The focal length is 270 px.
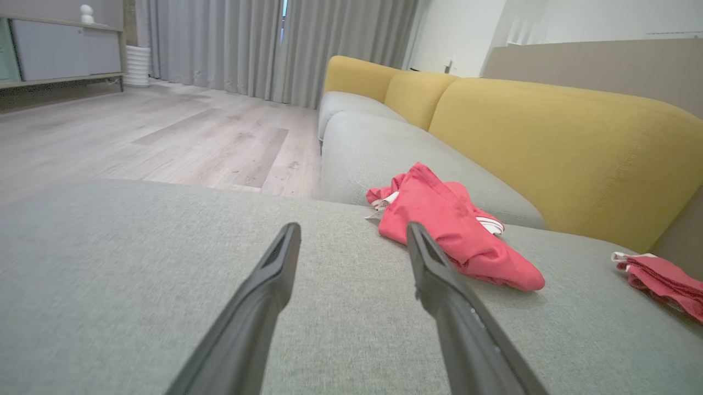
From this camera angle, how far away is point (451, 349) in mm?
69

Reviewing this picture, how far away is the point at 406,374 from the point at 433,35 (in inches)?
118.13

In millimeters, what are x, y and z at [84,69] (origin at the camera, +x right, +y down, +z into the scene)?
(-1857, -982, 1750)

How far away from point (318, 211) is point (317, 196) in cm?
90.6

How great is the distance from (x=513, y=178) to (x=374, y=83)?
206.1cm

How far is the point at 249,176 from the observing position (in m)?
1.296

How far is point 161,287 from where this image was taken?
8.19 inches

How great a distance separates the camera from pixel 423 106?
1708mm

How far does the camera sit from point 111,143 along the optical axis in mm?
1283

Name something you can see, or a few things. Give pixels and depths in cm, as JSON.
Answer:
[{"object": "yellow backrest", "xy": [549, 136], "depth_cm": 79.0}]

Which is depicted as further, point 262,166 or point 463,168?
point 262,166

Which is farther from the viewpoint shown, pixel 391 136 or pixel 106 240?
pixel 391 136

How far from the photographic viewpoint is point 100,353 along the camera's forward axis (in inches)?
6.18

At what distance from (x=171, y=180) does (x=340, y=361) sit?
120.0 centimetres

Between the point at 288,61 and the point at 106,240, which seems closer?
the point at 106,240

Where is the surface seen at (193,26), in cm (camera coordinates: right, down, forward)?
(-176.3, -205.2, 288.1)

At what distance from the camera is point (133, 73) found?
2379mm

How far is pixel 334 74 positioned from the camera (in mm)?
2593
